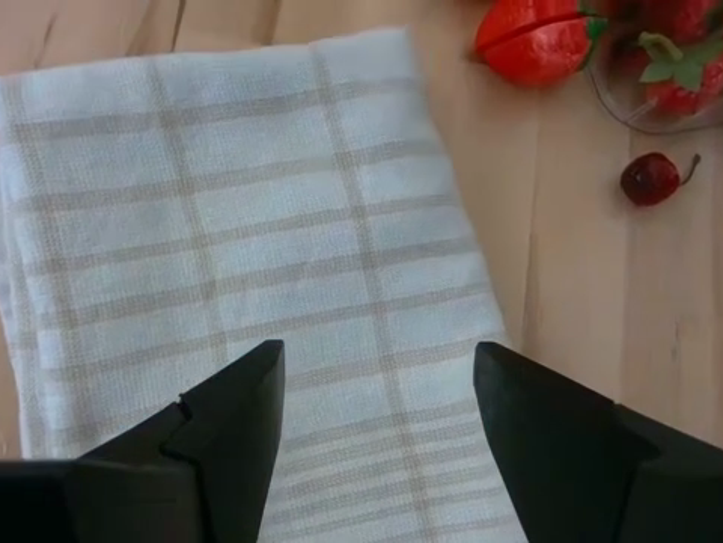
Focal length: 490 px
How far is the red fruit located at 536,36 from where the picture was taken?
Depth: 208 millimetres.

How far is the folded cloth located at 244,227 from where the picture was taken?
Depth: 182 millimetres.

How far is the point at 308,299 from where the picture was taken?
Depth: 183 millimetres.

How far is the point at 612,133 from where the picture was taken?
Depth: 243 millimetres.

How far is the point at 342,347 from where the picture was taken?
Depth: 184 millimetres.

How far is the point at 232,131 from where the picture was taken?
Depth: 183 millimetres.

